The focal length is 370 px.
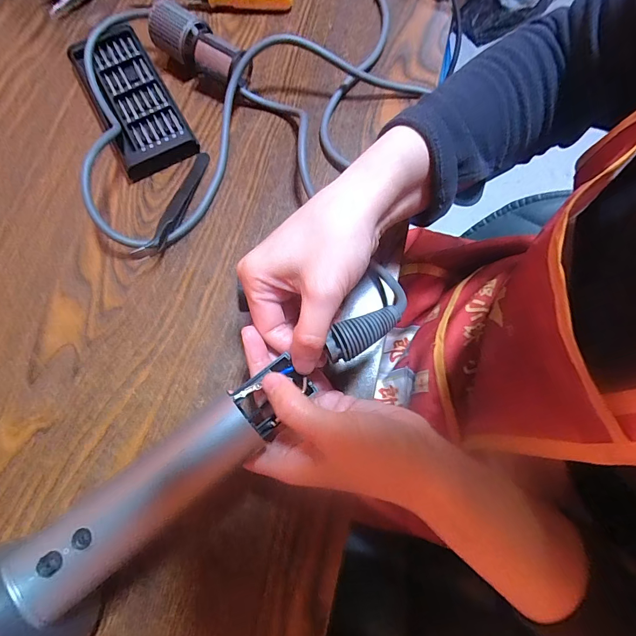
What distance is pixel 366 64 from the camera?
0.354m

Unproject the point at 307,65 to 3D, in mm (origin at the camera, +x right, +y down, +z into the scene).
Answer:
(-11, -233, 361)

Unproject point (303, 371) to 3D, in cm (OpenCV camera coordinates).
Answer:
(-0.9, 3.1, 21.2)

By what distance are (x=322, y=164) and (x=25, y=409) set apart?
0.297m

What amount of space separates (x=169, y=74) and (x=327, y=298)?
31.0cm

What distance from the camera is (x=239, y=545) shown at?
0.230 meters

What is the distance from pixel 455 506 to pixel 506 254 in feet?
1.050

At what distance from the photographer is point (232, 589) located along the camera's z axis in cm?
22.2

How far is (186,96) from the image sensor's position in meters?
0.352

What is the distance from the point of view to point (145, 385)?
26.3 cm

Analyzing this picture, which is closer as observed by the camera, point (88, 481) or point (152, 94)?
point (88, 481)

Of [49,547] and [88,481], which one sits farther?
[88,481]

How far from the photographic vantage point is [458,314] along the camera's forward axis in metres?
0.366

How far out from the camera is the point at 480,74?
0.247m

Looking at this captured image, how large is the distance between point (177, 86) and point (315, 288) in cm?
28.7

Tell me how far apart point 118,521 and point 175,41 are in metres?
0.384

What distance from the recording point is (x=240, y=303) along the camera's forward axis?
0.936ft

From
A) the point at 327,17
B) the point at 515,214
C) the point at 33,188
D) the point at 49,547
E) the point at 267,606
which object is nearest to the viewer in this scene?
the point at 49,547

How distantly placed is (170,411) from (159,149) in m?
0.217

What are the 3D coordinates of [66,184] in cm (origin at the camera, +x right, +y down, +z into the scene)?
(-21.6, -11.3, 31.9)

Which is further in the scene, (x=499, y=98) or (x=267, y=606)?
(x=499, y=98)

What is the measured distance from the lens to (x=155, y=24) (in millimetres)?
342

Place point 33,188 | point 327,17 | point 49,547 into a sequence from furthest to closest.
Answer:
point 327,17 → point 33,188 → point 49,547
